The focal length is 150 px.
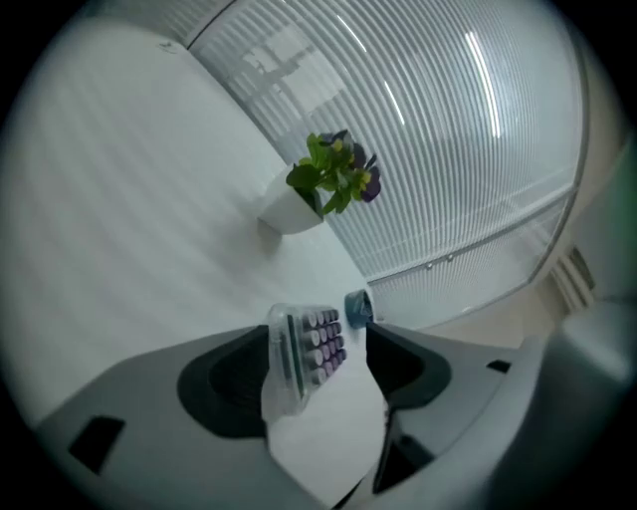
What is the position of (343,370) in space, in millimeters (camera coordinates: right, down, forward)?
(46, 213, 240)

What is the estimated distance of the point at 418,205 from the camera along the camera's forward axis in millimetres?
418

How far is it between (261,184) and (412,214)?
46.2 cm

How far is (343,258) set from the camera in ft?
1.52

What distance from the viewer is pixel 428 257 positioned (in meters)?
0.57

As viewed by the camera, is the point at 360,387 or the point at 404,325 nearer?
the point at 360,387

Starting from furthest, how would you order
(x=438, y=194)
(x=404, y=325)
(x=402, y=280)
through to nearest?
(x=404, y=325), (x=402, y=280), (x=438, y=194)

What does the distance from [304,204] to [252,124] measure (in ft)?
0.96

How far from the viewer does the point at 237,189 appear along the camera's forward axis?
17.3cm

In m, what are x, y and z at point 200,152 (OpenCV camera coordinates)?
(-0.143, -0.125, 0.130)

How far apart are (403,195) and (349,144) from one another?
0.34 m

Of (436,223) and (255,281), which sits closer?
(255,281)

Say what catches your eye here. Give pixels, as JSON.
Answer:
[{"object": "calculator", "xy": [298, 358]}]

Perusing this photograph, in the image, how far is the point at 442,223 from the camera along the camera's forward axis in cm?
45.3

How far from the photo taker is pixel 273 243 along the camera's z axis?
0.20 metres

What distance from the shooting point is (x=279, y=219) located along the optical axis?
193mm

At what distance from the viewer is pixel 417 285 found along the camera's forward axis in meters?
0.71

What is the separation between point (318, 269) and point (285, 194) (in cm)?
16.9
